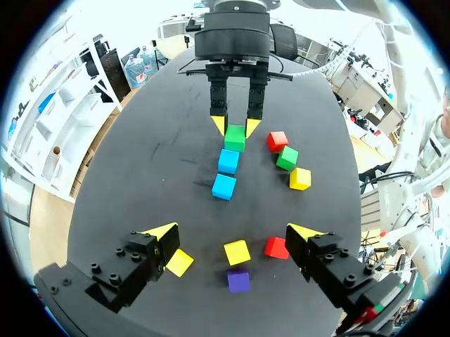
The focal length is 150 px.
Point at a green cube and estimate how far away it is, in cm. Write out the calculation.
Pixel: (286, 161)
Edges: (283, 168), (292, 149)
Span in the image = sqrt((292 - 283)**2 + (168 - 149)**2) = 21 px
Physical span ~ 3.9 cm
Depth = focal length * physical span / span in the image = 150 * 3.9 / 21 = 27.9 cm
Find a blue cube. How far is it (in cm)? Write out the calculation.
Pixel: (223, 184)
Edges: (220, 197), (226, 176)
Span in the image = sqrt((226 - 220)**2 + (197 - 176)**2) = 22 px
Physical span ~ 3.3 cm
Depth = focal length * physical span / span in the image = 150 * 3.3 / 22 = 22.5 cm
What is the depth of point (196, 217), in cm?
22.8
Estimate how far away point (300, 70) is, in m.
0.49
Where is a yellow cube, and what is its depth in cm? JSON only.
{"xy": [236, 250], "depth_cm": 18.6}
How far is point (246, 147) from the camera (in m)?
0.29
